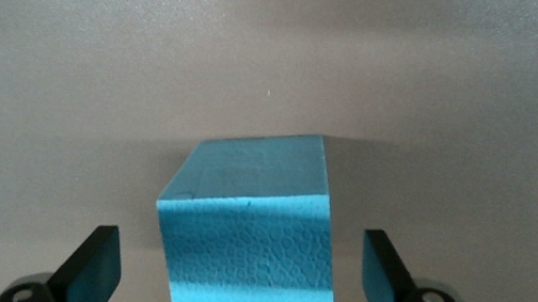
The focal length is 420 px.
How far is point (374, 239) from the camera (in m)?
0.141
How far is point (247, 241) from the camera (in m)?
0.142
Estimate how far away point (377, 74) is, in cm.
18.6
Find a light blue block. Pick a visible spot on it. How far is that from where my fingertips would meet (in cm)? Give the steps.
Where the fingertips would meet: pixel (242, 250), depth: about 16.4 cm
Light blue block: pixel (250, 259), depth: about 14.4 cm
Forward = object depth - fingertip depth = 14.4 - 16.4 = -2.0 cm
Right of the fingertips: about 0.4 cm
Down from the fingertips: about -0.5 cm
Total distance = sqrt(forward^2 + right^2 + down^2) = sqrt((-2.0)^2 + 0.4^2 + (-0.5)^2) = 2.1 cm
